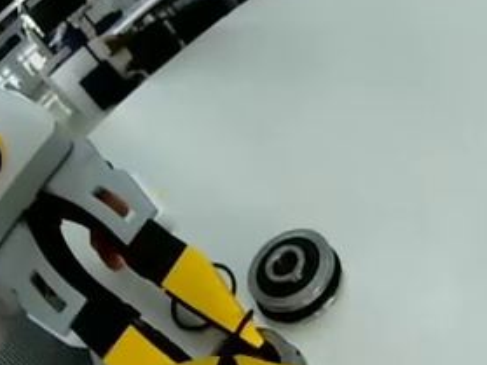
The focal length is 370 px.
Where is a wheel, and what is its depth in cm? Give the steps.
Position in the image: (295, 275)
Edge pixels: (253, 296), (337, 254)
Size in the image = sqrt((337 - 253)^2 + (296 - 254)^2) = 94 px
True size ≈ 4.2 cm
Distance = focal length * true size / size in the image = 370 * 4.2 / 94 = 16.5 cm
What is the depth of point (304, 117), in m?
0.271
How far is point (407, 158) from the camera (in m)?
0.188
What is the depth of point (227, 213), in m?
0.242
